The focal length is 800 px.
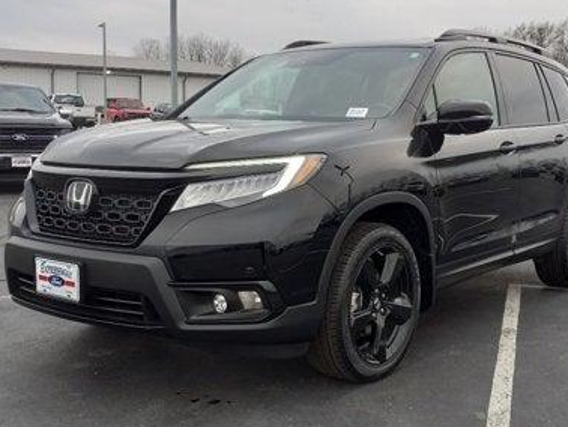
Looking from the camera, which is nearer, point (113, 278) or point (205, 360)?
point (113, 278)

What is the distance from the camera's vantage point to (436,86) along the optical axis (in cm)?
456

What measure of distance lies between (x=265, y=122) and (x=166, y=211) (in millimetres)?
994

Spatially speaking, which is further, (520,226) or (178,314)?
(520,226)

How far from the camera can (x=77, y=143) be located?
4.13 metres

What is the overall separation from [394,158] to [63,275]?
1691 millimetres

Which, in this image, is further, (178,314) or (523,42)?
(523,42)

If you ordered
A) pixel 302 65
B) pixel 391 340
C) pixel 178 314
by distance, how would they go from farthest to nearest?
pixel 302 65 → pixel 391 340 → pixel 178 314

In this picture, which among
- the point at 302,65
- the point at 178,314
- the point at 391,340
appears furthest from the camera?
the point at 302,65

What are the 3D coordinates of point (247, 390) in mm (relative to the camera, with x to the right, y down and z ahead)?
(-180, 873, 3975)

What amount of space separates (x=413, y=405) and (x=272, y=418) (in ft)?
2.23

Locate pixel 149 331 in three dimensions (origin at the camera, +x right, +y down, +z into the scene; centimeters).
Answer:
(-58, 52, 356)

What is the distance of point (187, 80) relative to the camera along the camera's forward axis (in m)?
66.2

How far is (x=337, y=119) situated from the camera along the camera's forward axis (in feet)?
14.1

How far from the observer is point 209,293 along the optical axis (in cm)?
353

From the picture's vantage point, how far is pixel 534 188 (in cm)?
538

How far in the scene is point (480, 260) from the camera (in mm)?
4862

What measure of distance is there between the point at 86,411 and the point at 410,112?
7.32 ft

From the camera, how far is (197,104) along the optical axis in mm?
5289

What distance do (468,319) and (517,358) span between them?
89 centimetres

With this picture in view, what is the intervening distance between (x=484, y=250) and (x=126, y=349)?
2.21 metres

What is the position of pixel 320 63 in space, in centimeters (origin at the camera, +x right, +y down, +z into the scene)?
(23, -93, 502)

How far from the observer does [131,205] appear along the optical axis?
11.9 feet
